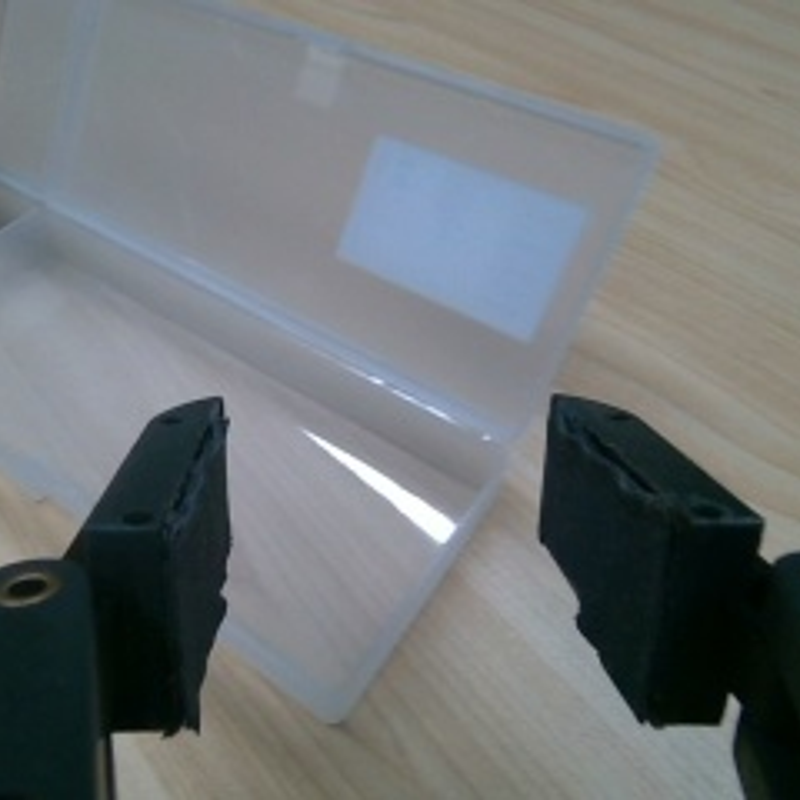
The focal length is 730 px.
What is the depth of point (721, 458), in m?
0.188
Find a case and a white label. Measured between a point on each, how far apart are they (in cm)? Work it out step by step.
Case: at (171, 335), depth ≈ 22.1 cm
White label: at (461, 235), depth ≈ 17.1 cm
Gap in the image plane ≈ 8.1 cm
Depth gap = 22.1 − 17.1 = 5.0 cm
Straight-line distance = √(gap in the image plane² + depth gap²) = √(8.1² + 5.0²) = 9.5 cm
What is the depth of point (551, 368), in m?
0.168
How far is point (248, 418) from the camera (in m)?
0.200
